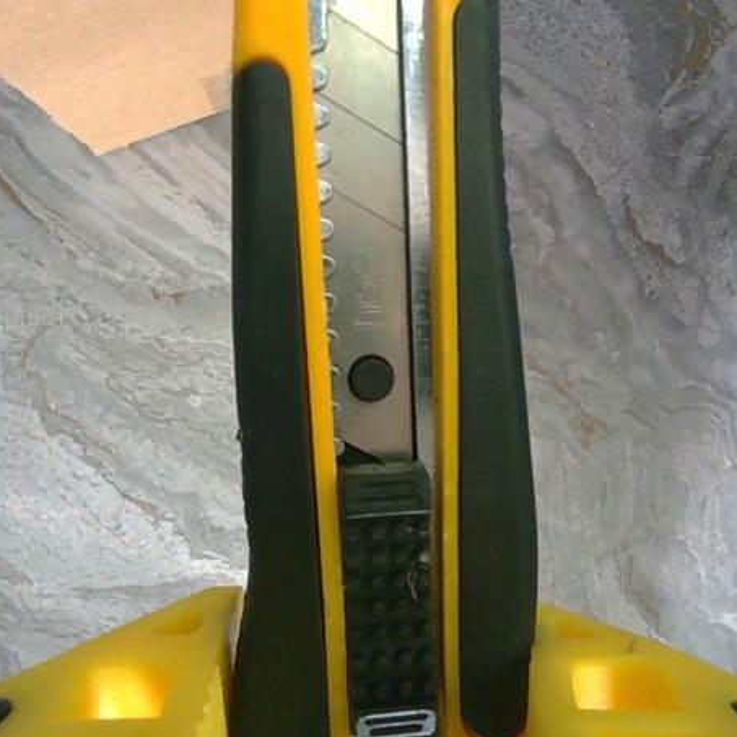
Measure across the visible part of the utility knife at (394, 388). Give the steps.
Physical size ≈ 3.2 cm
Edge pixels: (238, 388), (524, 389)
Apparent size = √((524 − 238)² + (389 − 388)²) = 286 px
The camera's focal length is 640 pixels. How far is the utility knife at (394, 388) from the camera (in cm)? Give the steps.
Depth = focal length × physical size ÷ apparent size = 640 × 3.2 ÷ 286 = 7.2 cm
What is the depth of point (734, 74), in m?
0.265
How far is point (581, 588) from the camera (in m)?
0.286
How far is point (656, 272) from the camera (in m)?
0.271
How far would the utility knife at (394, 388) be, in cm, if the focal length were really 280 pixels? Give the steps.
Depth = focal length × physical size ÷ apparent size = 280 × 3.2 ÷ 286 = 3.1 cm
